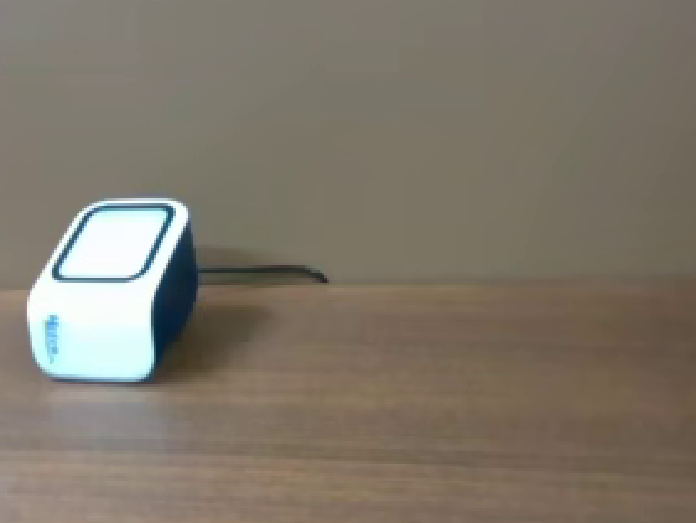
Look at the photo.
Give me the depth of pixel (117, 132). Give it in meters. About 0.620 meters from the camera.
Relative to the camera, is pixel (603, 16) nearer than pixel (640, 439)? No.
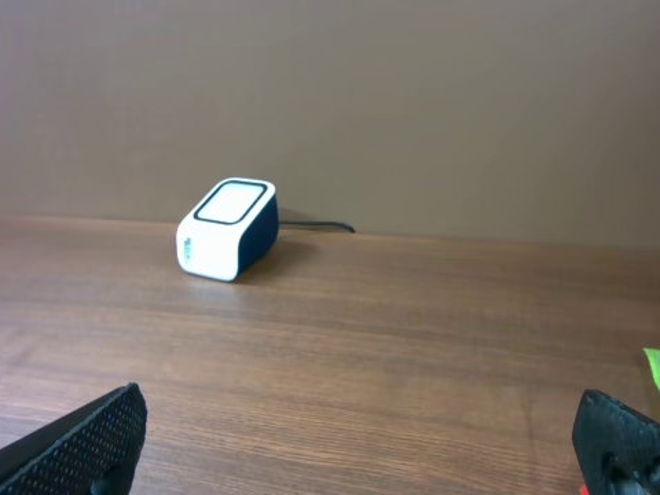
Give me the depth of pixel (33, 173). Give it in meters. About 0.728 meters from the camera.
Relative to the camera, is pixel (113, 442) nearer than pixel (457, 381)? Yes.
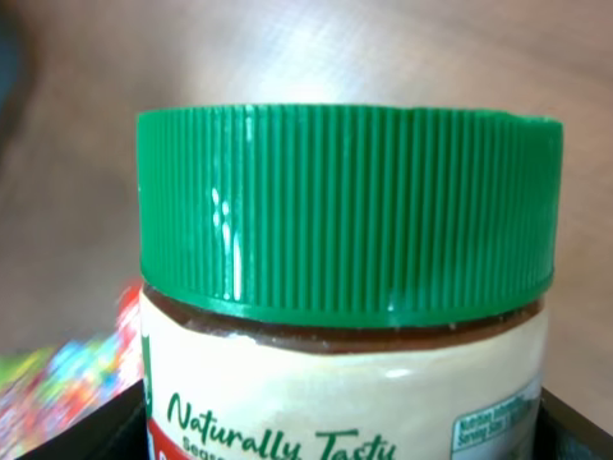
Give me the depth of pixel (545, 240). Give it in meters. About 0.061 meters from the camera.
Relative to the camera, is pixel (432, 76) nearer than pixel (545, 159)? No.
